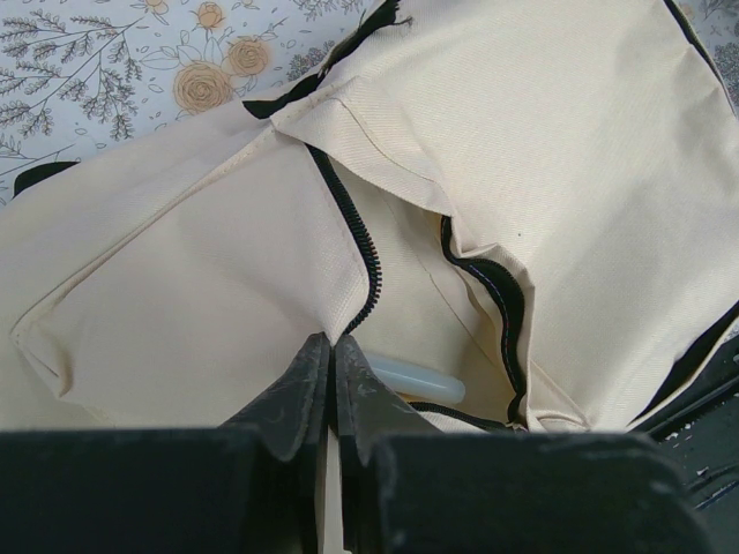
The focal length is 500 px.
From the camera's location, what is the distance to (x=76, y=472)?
1.23 inches

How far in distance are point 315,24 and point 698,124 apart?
256 mm

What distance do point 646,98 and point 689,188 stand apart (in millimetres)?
55

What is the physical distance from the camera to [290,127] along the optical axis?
0.613ft

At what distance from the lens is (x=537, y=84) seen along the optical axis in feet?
0.817

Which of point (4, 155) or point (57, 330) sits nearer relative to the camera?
point (57, 330)

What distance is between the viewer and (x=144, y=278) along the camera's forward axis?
18.8 centimetres

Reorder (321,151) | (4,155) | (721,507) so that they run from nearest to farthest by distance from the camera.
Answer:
(321,151)
(4,155)
(721,507)

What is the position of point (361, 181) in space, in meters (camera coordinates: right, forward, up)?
(-0.004, 0.217, 0.041)

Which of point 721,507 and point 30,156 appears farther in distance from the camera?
point 721,507

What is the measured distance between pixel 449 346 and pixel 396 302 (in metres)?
0.037

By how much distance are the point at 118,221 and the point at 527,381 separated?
0.639 feet

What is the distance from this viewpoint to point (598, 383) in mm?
255

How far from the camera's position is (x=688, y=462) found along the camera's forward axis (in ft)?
1.326

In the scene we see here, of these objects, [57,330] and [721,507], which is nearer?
[57,330]

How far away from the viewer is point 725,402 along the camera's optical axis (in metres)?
0.422

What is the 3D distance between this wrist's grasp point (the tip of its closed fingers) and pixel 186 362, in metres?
0.075

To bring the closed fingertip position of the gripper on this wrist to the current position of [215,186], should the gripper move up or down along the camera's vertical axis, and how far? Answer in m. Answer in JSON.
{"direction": "up", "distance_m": 0.055}

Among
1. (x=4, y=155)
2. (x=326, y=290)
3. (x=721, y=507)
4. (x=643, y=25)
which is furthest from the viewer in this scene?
(x=721, y=507)

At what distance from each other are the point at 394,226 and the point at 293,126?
0.235ft

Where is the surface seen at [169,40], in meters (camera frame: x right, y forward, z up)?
(-0.138, 0.333, 0.162)

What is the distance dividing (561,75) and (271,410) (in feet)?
0.784

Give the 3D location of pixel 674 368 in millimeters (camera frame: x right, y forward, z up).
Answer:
(165, 276, -50)

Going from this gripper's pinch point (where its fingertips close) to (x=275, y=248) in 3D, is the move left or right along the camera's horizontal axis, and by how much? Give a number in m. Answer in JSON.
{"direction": "left", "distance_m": 0.022}

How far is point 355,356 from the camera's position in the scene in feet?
0.396

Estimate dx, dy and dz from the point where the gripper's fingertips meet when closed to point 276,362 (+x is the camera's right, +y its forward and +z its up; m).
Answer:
(-0.024, 0.031, -0.011)

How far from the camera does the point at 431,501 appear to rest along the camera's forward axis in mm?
31
